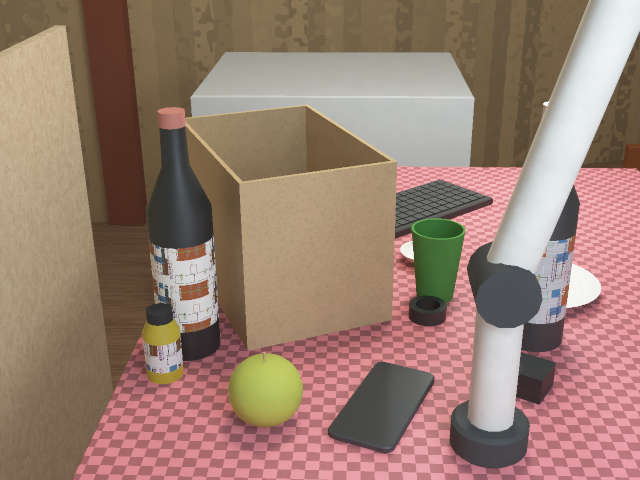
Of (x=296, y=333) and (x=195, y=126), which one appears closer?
(x=296, y=333)

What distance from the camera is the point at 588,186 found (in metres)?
1.541

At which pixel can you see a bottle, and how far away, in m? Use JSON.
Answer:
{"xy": [183, 242], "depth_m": 0.928}

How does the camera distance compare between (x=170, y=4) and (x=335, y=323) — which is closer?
(x=335, y=323)

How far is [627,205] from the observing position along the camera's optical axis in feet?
4.760

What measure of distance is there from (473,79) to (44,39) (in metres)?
2.516

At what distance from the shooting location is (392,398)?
0.902 metres

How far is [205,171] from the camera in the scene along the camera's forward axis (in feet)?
3.513

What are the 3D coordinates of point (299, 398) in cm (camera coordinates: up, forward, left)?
(-16.7, 85.6, 2.2)

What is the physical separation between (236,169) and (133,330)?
1.468 metres

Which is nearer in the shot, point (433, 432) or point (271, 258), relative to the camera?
point (433, 432)

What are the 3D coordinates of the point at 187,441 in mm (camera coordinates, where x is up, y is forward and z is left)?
(-210, 849, 138)

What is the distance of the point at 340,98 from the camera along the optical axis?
2101 mm

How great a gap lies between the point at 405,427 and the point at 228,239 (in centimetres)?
32.3

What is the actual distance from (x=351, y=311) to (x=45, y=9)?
2.422 metres

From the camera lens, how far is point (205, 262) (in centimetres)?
95.3

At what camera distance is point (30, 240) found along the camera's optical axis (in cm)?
142.3

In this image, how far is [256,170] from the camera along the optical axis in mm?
1248
